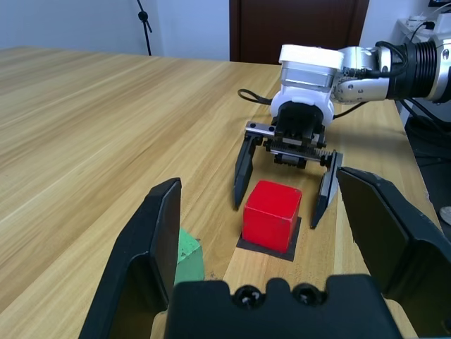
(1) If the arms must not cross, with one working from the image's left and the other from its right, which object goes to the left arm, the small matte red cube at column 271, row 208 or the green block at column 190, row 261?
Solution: the green block
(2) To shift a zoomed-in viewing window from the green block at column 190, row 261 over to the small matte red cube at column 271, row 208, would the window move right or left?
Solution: right
